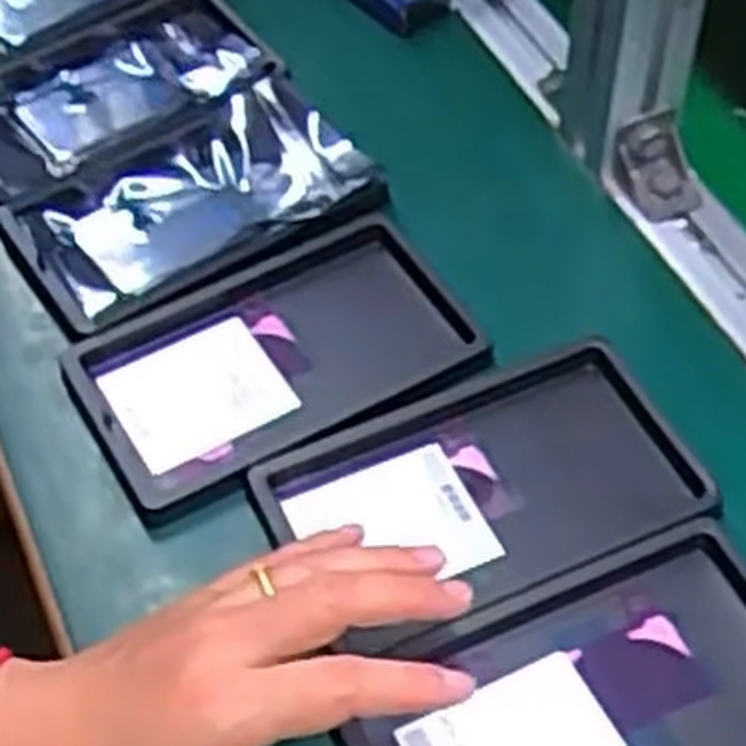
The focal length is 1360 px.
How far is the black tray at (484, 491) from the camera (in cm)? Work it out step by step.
Edges: (276, 541), (645, 396)
True size ~ 15.2 cm
Apparent size = sqrt((645 - 276)**2 + (541 - 396)**2) = 396 px
Depth = focal length * true size / apparent size = 1360 * 15.2 / 396 = 52.2 cm
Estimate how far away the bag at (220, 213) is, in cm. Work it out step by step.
Edges: (36, 275), (340, 132)
True size ~ 15.6 cm
Apparent size = sqrt((340 - 36)**2 + (275 - 132)**2) = 336 px
Depth = focal length * true size / apparent size = 1360 * 15.6 / 336 = 63.1 cm
